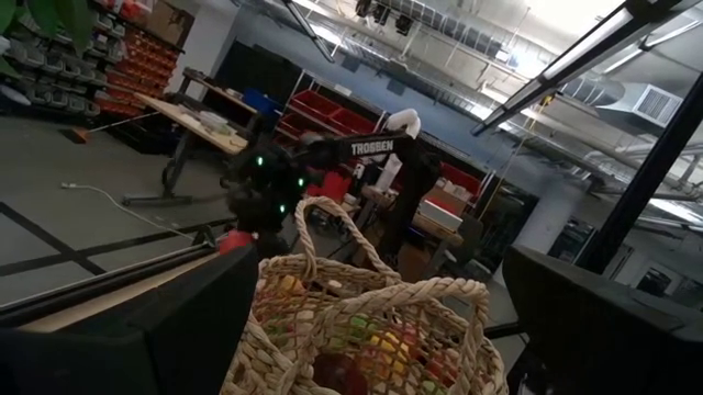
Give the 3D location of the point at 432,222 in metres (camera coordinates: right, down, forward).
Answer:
(0.515, 0.138, 2.356)

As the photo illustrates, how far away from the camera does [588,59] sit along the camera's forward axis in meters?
2.131

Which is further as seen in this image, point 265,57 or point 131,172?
point 265,57

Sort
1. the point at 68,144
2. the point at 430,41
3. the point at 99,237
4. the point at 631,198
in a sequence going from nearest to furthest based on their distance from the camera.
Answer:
the point at 631,198
the point at 99,237
the point at 68,144
the point at 430,41

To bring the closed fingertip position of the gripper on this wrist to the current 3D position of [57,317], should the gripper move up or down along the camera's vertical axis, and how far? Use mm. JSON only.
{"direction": "down", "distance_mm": 131}

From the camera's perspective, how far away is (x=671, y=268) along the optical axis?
433.0 cm

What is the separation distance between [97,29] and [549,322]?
439.7cm

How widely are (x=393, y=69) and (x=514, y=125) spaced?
1.746 m

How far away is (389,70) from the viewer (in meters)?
4.838

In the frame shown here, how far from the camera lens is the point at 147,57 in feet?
12.268

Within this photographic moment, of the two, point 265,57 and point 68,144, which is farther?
point 265,57

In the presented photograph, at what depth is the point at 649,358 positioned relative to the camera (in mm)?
61

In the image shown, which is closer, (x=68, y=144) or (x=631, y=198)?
(x=631, y=198)

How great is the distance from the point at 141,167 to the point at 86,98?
37.14 inches

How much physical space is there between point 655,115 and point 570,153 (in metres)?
1.159

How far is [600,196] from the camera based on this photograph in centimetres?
460.2

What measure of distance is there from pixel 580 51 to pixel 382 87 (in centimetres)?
298.8

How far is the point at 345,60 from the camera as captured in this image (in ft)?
16.109

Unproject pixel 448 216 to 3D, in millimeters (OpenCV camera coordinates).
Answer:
(632, 103, 2384)

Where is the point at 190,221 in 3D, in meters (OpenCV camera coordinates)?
(-1.343, 0.162, 2.906)

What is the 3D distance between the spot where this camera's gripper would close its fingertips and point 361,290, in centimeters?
37.5

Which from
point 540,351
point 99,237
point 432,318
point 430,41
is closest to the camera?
point 540,351

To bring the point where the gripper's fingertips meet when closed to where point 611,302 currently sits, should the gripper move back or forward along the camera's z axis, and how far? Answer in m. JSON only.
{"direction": "back", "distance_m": 0.041}

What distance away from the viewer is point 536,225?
4.653 m

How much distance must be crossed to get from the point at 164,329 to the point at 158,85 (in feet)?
15.130

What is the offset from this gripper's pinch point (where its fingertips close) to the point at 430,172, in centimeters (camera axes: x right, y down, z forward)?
(14.8, -7.9, 63.6)

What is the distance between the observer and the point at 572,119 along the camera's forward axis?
3.923 m
